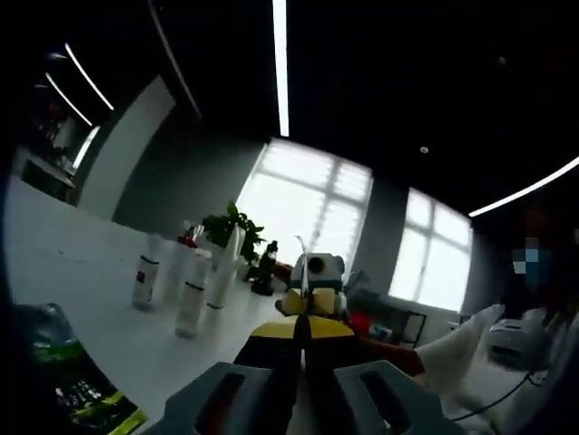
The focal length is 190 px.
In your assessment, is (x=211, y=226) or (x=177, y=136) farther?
(x=177, y=136)

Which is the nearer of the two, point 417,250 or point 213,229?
point 213,229

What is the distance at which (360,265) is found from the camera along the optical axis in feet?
7.720

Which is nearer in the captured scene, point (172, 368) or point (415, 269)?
point (172, 368)

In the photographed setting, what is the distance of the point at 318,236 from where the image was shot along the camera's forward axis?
95.58 inches

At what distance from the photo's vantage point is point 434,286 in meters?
2.256

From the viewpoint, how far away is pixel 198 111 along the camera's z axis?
7.599 feet

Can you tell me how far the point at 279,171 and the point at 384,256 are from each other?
186.7 centimetres

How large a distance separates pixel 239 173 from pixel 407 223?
2.522 metres

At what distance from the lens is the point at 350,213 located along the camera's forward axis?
8.293 feet

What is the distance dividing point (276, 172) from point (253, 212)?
659mm

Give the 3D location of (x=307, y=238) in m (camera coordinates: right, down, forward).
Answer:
(0.100, 0.129, 2.413)

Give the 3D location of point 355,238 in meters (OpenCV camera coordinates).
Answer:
(0.746, 0.134, 2.440)

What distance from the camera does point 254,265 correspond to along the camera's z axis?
3.366 ft

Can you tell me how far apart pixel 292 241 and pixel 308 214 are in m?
0.416

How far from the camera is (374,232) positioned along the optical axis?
2.466m

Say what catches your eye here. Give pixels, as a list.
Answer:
- windows (312, 213)
- white table (71, 265)

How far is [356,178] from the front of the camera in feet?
8.709
